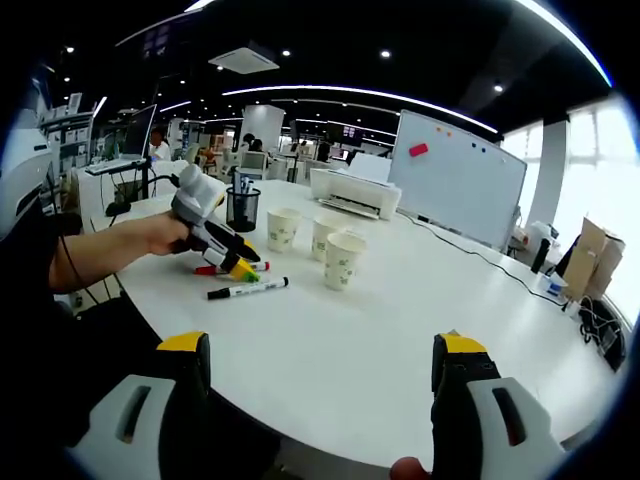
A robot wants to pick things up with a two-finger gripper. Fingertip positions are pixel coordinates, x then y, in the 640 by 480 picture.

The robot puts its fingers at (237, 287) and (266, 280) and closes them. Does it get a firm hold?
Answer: No

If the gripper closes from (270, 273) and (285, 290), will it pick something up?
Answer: No

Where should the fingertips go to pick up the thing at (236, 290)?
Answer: [[238, 270], [254, 299]]

